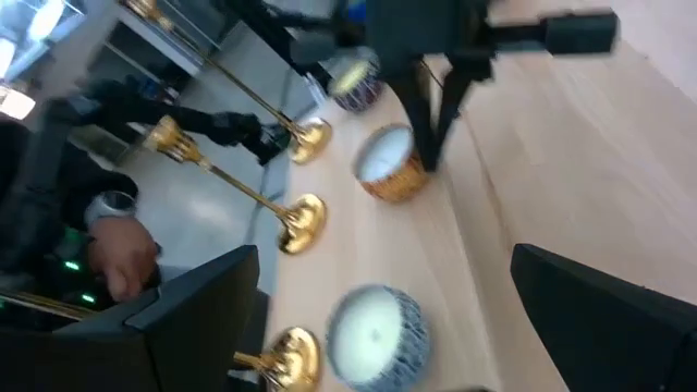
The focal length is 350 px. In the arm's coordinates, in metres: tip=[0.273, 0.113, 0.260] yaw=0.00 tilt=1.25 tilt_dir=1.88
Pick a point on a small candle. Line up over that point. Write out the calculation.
Small candle: pixel (368, 321)
Where the gripper would land: below the image
Gap right in the image ≈ -0.074 m
Gap up in the image ≈ 0.029 m
Image right, in the arm's axes = (cos(yaw), sin(yaw)) = (cos(0.00), sin(0.00)) = (1.000, 0.000)
Image up, in the arm's axes = (-sin(yaw), cos(yaw)) = (0.000, 1.000)
Move = gap right · image right + gap up · image up = -0.074 · (1.000, 0.000) + 0.029 · (0.000, 1.000) = (-0.074, 0.029) m
Goal = tip + move = (0.273, 0.113) + (-0.074, 0.029) = (0.199, 0.142) m
Distance to move = √((-0.074)² + 0.029²) = 0.079 m
Already lined up (within 0.02 m)? 0.079 ≥ 0.02, so no
